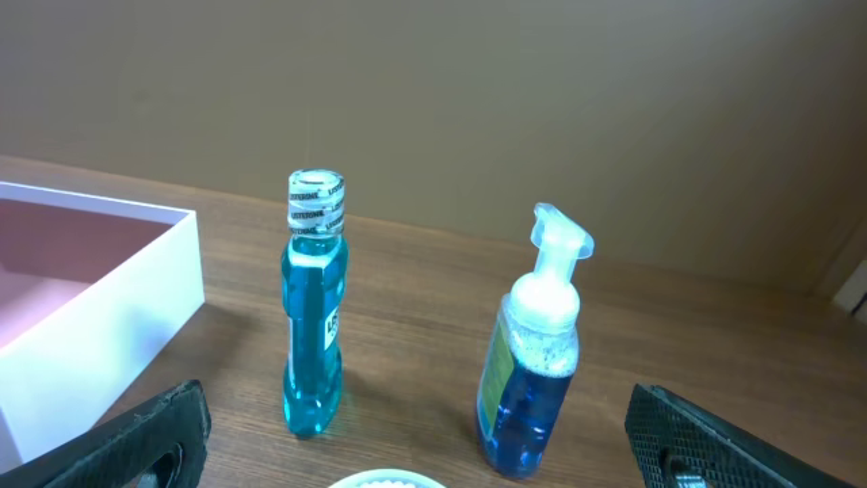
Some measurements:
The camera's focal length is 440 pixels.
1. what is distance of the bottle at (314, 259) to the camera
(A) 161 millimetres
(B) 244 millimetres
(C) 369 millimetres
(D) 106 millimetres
(B)
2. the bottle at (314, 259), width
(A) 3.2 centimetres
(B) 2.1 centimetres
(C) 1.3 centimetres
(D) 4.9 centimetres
(A)
